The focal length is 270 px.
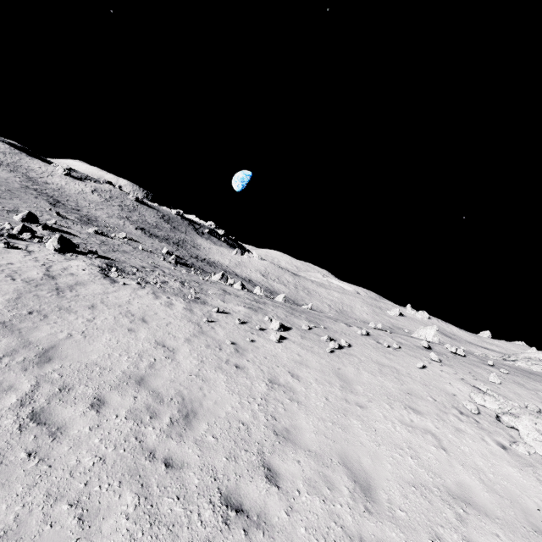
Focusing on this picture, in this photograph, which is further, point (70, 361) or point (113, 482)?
point (70, 361)

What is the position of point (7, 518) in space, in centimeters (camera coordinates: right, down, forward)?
(-367, 345, 377)

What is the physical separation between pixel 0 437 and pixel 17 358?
266 cm

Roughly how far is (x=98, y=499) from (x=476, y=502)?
7.77 meters

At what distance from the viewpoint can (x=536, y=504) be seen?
6.39 m

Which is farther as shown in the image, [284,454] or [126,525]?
[284,454]

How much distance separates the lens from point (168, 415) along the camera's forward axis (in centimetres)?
638

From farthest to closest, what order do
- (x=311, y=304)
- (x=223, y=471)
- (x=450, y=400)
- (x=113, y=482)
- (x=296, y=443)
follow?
(x=311, y=304), (x=450, y=400), (x=296, y=443), (x=223, y=471), (x=113, y=482)

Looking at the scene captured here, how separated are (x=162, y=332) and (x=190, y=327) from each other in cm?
144

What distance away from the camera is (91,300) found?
38.0 feet

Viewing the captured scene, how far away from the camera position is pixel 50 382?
6.38m

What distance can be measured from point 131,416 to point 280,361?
5.71m

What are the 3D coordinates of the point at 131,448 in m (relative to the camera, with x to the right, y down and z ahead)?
(-2.73, 3.47, 5.30)

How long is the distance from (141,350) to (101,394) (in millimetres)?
2344

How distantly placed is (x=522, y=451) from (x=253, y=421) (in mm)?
8004

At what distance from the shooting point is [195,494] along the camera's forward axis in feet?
15.7

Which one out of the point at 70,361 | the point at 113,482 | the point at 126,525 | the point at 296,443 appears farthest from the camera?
the point at 70,361

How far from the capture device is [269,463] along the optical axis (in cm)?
584

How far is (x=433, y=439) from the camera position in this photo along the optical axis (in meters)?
7.84

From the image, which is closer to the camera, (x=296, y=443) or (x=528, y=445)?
(x=296, y=443)

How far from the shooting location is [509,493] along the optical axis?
6551 millimetres

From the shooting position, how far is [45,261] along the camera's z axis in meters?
15.3

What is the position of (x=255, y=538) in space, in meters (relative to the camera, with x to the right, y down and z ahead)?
(-0.25, 4.31, 4.38)
